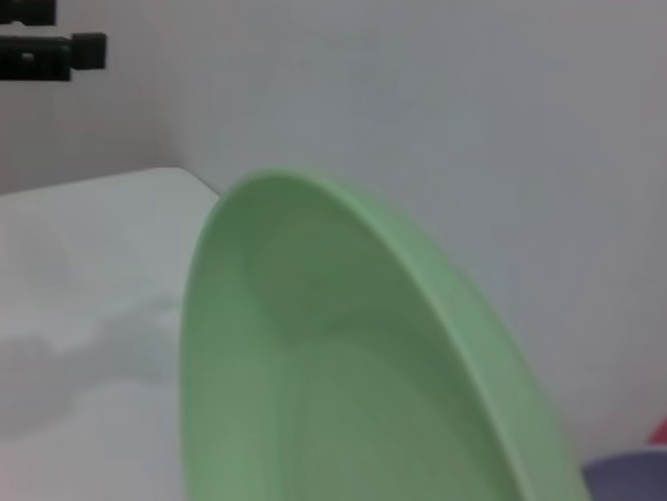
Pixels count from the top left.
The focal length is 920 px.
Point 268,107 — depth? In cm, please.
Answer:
About 73.9 cm.
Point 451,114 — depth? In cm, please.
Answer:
About 58.4 cm.
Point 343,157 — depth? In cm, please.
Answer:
About 68.0 cm.
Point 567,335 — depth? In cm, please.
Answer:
About 55.6 cm.
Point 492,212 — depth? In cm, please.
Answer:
About 57.7 cm.
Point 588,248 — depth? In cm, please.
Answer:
About 52.7 cm.
